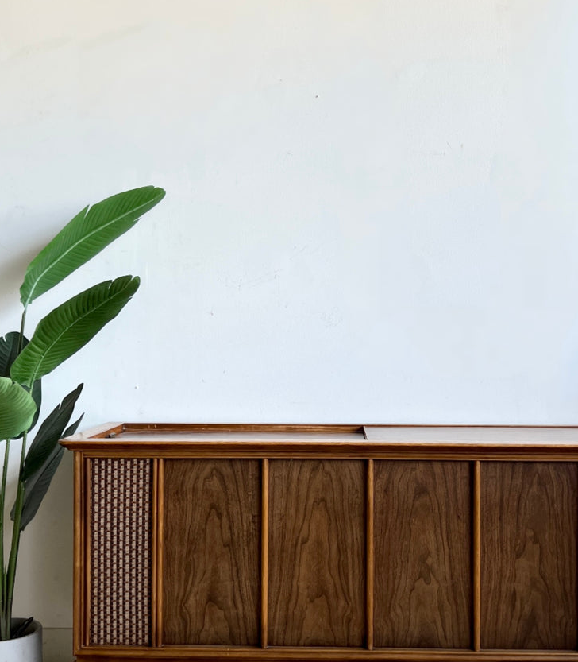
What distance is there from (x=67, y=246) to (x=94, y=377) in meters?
0.47

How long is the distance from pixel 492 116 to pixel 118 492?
1555 millimetres

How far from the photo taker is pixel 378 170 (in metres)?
2.39

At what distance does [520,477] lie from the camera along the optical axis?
1911 millimetres

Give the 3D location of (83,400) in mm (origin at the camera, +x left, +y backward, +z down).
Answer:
(633, -2434, 216)

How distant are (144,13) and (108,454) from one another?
137cm

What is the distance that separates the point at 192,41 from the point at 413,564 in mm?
1678

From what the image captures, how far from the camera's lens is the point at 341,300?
2.39 m

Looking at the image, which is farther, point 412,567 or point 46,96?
point 46,96

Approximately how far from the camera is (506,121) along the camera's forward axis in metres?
2.37

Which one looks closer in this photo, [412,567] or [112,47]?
[412,567]

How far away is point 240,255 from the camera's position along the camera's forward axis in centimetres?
241

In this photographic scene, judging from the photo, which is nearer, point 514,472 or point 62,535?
point 514,472

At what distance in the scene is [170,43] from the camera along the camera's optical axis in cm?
243

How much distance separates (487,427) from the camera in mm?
2298

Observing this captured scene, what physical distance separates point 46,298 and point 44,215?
0.85ft

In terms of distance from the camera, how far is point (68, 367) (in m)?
2.44

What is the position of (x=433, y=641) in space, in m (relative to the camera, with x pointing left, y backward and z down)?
(-0.36, -1.91, 0.78)

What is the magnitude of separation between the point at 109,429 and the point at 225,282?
0.56 meters

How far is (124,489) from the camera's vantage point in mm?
1982

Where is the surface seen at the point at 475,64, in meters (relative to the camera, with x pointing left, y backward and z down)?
(-0.58, -2.37, -0.82)
